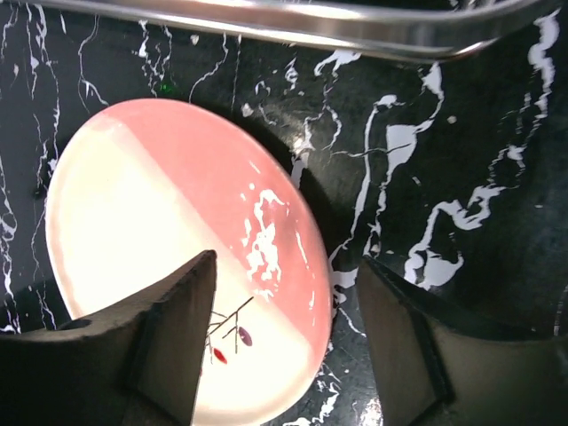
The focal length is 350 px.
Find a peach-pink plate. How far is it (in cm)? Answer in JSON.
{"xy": [158, 182], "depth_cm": 20.7}
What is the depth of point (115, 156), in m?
0.213
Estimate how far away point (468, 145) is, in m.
0.147
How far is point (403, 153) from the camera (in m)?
0.157
